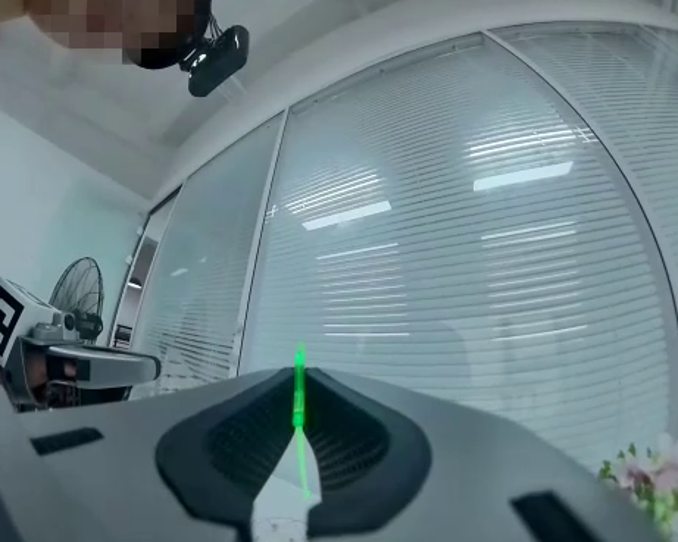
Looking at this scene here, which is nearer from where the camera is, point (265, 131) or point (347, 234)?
point (347, 234)

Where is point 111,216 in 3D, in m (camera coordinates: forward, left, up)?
(1.410, 2.143, 0.519)

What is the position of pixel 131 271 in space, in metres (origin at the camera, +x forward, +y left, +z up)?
(1.527, 1.912, -0.016)

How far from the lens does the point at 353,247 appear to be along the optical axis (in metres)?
0.594

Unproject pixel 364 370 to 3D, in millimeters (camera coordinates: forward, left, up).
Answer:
(473, -59, -219)

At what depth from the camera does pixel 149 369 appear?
5.72 inches

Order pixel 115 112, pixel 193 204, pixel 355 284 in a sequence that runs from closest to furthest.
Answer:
pixel 355 284, pixel 193 204, pixel 115 112

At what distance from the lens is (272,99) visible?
1.204m

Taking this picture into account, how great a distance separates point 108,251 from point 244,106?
181.2 cm

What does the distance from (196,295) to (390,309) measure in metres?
0.775

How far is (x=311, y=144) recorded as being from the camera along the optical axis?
0.845 metres

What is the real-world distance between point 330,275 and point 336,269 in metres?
0.022

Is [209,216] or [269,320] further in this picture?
[209,216]

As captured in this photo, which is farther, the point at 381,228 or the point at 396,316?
the point at 381,228

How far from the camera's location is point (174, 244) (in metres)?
1.083

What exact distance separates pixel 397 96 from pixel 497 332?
2.846 ft

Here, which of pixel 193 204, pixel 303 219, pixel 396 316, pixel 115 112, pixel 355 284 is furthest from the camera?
pixel 115 112

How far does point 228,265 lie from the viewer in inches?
30.59

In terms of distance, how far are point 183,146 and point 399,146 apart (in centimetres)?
273.9

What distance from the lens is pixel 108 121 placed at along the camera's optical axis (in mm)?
1359

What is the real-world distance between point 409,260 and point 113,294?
232.1 centimetres

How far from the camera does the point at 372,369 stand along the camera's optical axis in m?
0.468

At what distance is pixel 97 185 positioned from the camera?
4.272 feet
